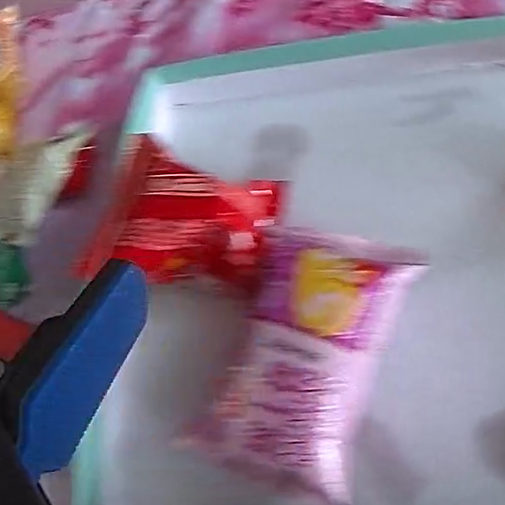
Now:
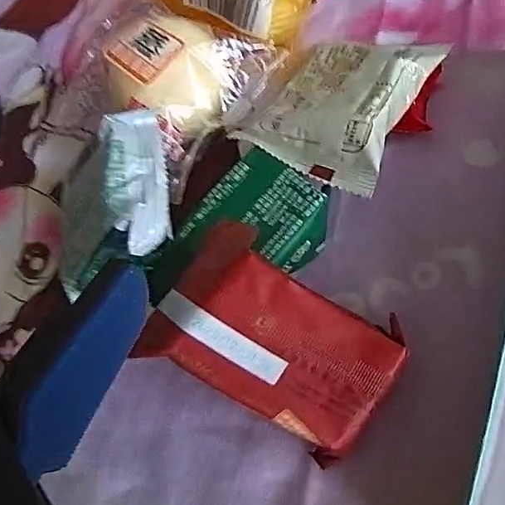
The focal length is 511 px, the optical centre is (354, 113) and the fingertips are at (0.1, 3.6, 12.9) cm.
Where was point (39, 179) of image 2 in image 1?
out of view
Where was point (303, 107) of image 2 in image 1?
[1, 196]
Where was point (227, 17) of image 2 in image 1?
out of view
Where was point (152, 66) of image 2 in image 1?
out of view
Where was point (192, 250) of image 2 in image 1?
out of view
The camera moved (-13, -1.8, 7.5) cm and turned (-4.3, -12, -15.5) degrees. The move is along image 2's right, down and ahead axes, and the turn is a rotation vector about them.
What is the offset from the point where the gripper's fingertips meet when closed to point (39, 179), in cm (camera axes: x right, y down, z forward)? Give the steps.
Same point in image 1: out of view, so can't triangulate
Depth ≈ 22.4 cm
Right of the camera ≈ -16.2 cm
Down from the camera ≈ 3.4 cm
Offset = (right, down, depth) − fingertips = (-16.2, 3.4, 22.4) − (0.1, 3.6, 12.9) = (-16.3, -0.2, 9.5) cm
Is that point where the fingertips would close? no
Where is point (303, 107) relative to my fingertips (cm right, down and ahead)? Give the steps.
Same point in image 1: (1, 196)
Lens distortion: too large to triangulate
Depth ≈ 19.8 cm
Right of the camera = (x − centre x) × depth / focal length = (303 − 354) × 19.8 / 511 = -2.0 cm
Down from the camera = (y − centre y) × depth / focal length = (107 − 113) × 19.8 / 511 = -0.2 cm
Offset = (right, down, depth) − fingertips = (-2.0, -0.2, 19.8) − (0.1, 3.6, 12.9) = (-2.1, -3.8, 6.9) cm
Is that point where the fingertips would close? no
